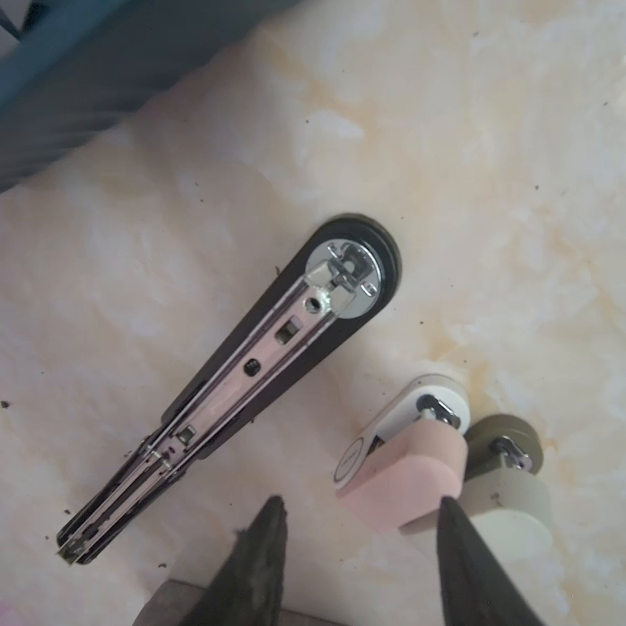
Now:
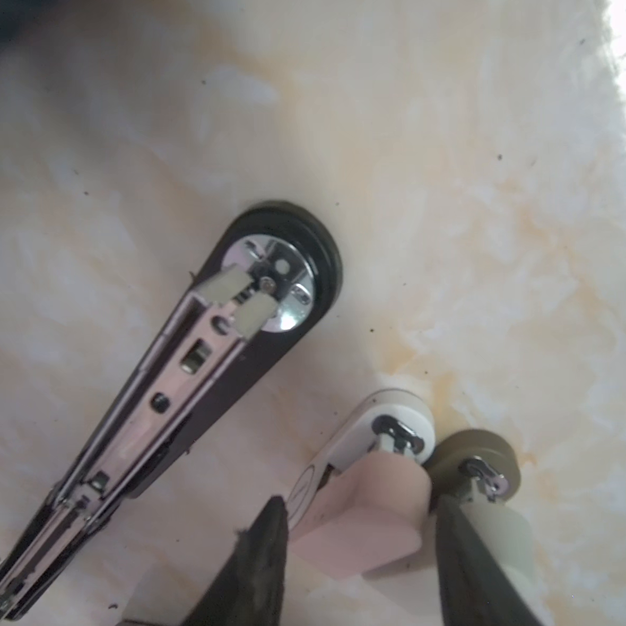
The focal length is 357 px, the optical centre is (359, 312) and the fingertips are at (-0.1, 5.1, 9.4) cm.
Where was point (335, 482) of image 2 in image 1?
[383, 448]
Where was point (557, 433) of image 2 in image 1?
[577, 422]
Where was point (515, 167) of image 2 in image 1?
[549, 196]
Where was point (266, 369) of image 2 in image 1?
[332, 349]
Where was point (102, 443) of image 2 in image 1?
[198, 399]
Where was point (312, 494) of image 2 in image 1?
[362, 458]
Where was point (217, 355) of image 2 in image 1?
[307, 329]
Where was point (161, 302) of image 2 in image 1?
[247, 291]
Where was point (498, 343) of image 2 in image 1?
[528, 339]
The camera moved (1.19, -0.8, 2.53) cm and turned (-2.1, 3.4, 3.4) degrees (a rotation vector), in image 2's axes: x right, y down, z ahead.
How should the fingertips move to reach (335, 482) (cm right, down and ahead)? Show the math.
Match in image 1: (383, 448)
Lens distortion: small
Corrected for the turn = (383, 448) rotated by (2.1, -3.4, -3.4) degrees = (369, 432)
Parallax in y = 432 - 482 = -50 px
Pixels from centre = 432 - 312 = 120 px
Depth = (focal length * move down - pixels from centre * move ahead) / parallax = (357 * (-0.8) - 120 * 2.53) / (-50) = (-285.6 - 303.6) / (-50) = -589.2 / (-50) = 11.8 cm
Right of the camera ~ -0.8 cm
Down from the camera ~ 5.3 cm
Offset = (right, down, depth) - fingertips = (-0.8, 5.3, 11.8) - (-0.1, 5.1, 9.4) = (-0.7, 0.2, 2.4) cm
Between the fingers? no
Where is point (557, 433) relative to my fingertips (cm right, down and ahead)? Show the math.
Match in image 1: (577, 422)
Lens distortion: small
Corrected for the turn = (577, 422) rotated by (2.1, -3.4, -3.4) degrees = (552, 393)
Parallax in y = 393 - 433 = -40 px
Pixels from centre = 393 - 312 = 81 px
Depth = (focal length * move down - pixels from centre * move ahead) / parallax = (357 * (-0.8) - 81 * 2.53) / (-40) = (-285.6 - 204.93) / (-40) = -490.53 / (-40) = 12.3 cm
Right of the camera ~ 6.9 cm
Down from the camera ~ 3.9 cm
Offset = (right, down, depth) - fingertips = (6.9, 3.9, 12.3) - (-0.1, 5.1, 9.4) = (7.0, -1.2, 2.9) cm
Between the fingers? no
